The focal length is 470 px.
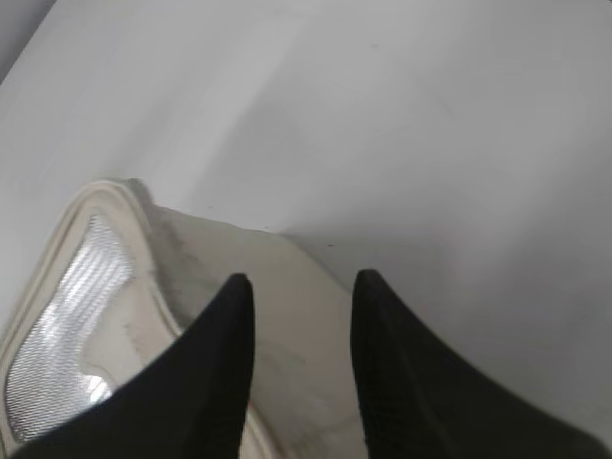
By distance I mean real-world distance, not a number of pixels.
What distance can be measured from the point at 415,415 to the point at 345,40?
250 millimetres

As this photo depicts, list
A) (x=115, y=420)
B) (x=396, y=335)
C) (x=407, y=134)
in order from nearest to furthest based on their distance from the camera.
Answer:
(x=115, y=420) < (x=396, y=335) < (x=407, y=134)

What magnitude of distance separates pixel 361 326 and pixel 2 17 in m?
0.557

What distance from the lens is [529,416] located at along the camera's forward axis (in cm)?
6.4

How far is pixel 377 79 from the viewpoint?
0.258 m

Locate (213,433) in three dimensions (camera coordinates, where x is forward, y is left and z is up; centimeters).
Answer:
(7.6, 1.5, -3.2)

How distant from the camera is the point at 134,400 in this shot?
2.75 inches

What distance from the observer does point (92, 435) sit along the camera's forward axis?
61 mm

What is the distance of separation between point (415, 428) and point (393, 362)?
1.7 cm

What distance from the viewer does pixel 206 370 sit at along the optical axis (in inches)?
3.07

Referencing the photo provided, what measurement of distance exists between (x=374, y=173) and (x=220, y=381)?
181 mm

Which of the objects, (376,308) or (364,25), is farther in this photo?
(364,25)

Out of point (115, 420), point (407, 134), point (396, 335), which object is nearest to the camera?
point (115, 420)

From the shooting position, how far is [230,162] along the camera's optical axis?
1.002ft

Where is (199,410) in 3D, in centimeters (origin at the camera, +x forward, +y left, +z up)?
(6.8, 1.5, -2.5)

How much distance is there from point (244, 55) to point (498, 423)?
11.90 inches

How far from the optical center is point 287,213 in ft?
0.893

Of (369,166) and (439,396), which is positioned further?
(369,166)

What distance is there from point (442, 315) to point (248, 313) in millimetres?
129

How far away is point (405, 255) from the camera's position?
0.229 metres

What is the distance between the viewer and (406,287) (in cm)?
22.5

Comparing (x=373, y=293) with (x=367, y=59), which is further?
(x=367, y=59)

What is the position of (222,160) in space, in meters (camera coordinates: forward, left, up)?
(0.309, 0.055, 0.045)
